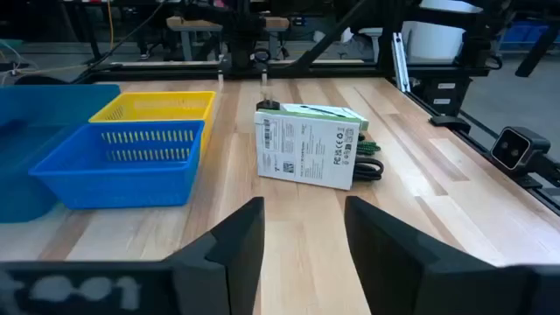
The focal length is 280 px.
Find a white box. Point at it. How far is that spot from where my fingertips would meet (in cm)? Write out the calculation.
Where the fingertips would meet: at (308, 209), depth ≈ 11.0 cm
White box: at (306, 143), depth ≈ 32.4 cm
Forward = object depth - fingertip depth = 32.4 - 11.0 = 21.4 cm
Right of the fingertips ≈ 1.8 cm
Down from the fingertips ≈ -3.9 cm
Total distance = √(forward² + right² + down²) = √(21.4² + 1.8² + (-3.9)²) = 21.8 cm
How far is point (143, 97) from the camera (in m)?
0.457
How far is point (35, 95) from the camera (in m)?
0.455
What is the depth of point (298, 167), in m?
0.344
